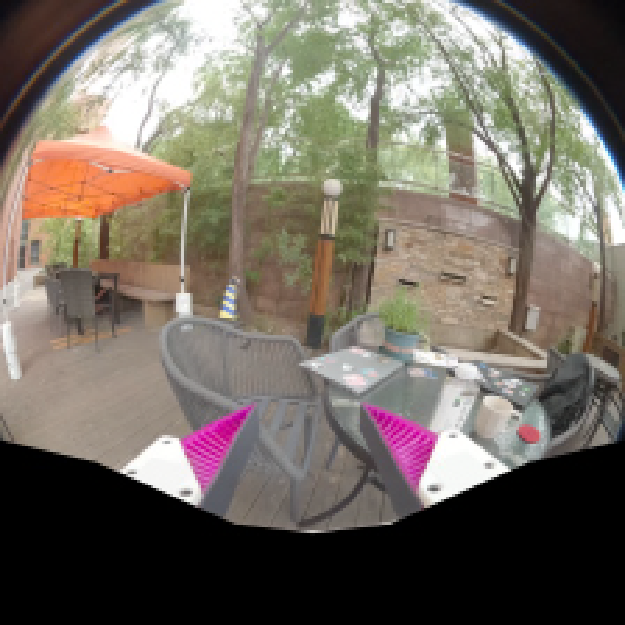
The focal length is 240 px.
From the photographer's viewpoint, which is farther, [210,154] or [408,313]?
[210,154]

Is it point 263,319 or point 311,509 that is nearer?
point 311,509

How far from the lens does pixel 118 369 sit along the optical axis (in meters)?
1.50

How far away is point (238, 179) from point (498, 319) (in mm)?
4476

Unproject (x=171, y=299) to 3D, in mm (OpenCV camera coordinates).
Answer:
(-1886, -150, 2842)

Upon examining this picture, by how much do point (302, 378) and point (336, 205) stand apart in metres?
2.36

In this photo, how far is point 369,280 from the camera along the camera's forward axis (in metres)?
3.62

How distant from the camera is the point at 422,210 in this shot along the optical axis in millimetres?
3310

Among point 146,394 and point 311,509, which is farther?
point 146,394

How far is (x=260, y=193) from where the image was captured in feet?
10.51

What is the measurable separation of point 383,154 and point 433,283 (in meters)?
2.21

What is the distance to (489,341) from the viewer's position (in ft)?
10.70

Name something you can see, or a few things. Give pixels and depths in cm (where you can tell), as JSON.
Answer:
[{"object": "stone wall", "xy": [447, 266], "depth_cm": 331.2}, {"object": "orange umbrella", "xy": [99, 177]}, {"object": "grey wicker chair", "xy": [238, 369], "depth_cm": 105.8}, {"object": "small counter", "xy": [364, 369], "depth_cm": 73.0}]

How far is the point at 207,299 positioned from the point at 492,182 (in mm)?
5252

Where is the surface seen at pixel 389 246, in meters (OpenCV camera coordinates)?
(1.133, -0.966, 3.462)

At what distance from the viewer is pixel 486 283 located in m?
3.17

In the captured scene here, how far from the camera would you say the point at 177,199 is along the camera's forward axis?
2.95 metres

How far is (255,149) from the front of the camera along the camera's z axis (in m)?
2.92
